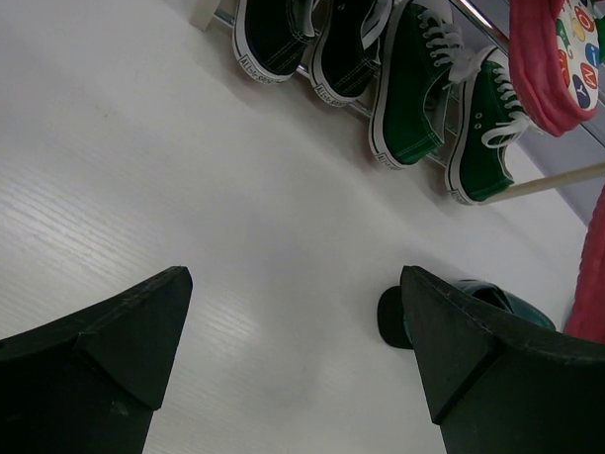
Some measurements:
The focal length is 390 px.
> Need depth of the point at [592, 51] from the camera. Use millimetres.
Looks like 316 millimetres.
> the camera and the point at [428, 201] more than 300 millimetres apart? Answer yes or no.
yes
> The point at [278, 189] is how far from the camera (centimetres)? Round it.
Maybe 40 centimetres.
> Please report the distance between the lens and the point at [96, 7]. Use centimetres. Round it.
About 34 centimetres from the camera.
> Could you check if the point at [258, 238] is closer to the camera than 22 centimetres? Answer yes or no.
no
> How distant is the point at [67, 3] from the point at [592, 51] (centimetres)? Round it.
approx 44 centimetres
